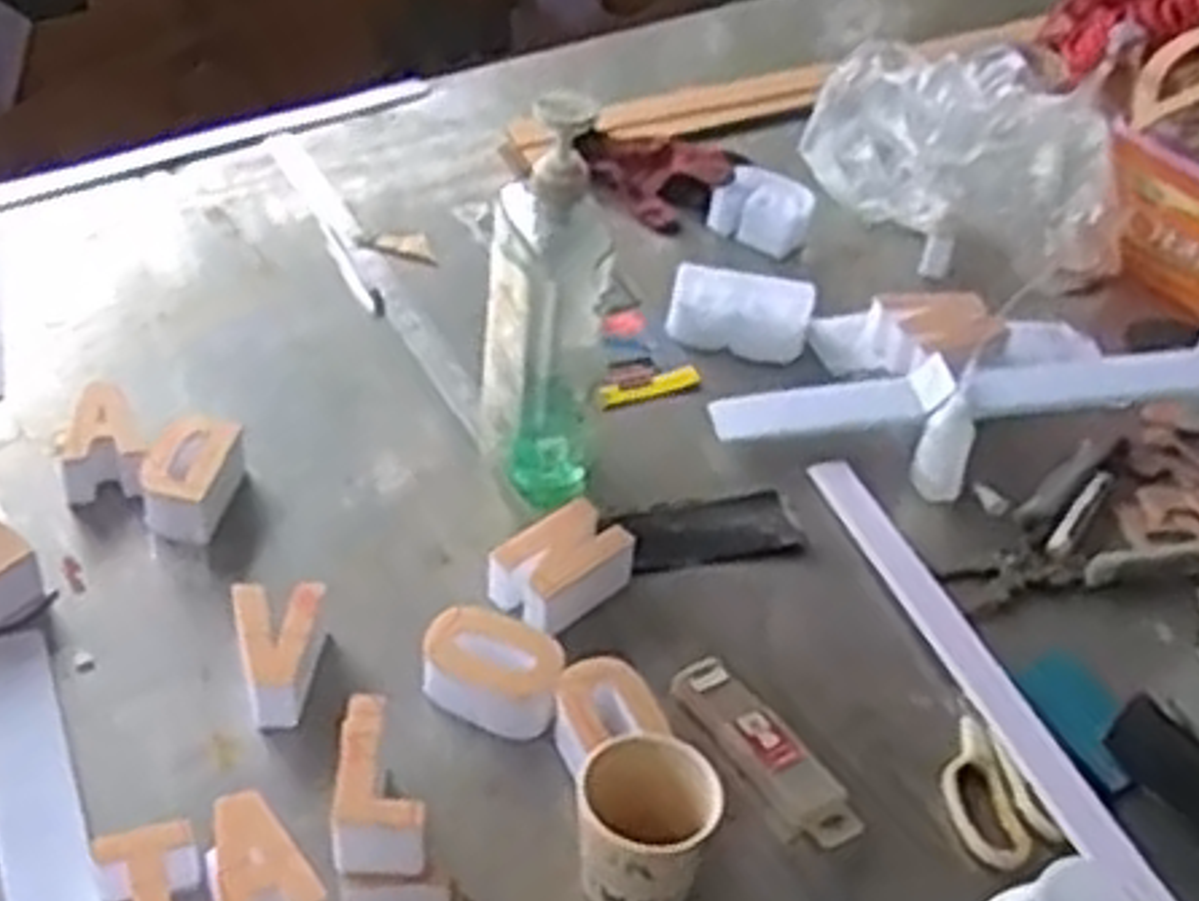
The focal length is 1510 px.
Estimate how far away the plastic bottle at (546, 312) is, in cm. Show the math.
Edge pixels: (551, 150), (526, 517)
Actual size ≈ 24.6 cm
Size in pixels = √((551 - 526)² + (517 - 150)²) = 368 px
Distance from the camera = focal length · actual size / size in pixels = 1510 · 24.6 / 368 = 100.9 cm
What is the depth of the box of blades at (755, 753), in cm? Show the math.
Edge pixels: (692, 662), (846, 843)
Actual size ≈ 14.1 cm
Size in pixels = √((846 - 692)² + (843 - 662)²) = 238 px
Distance from the camera = focal length · actual size / size in pixels = 1510 · 14.1 / 238 = 89.5 cm
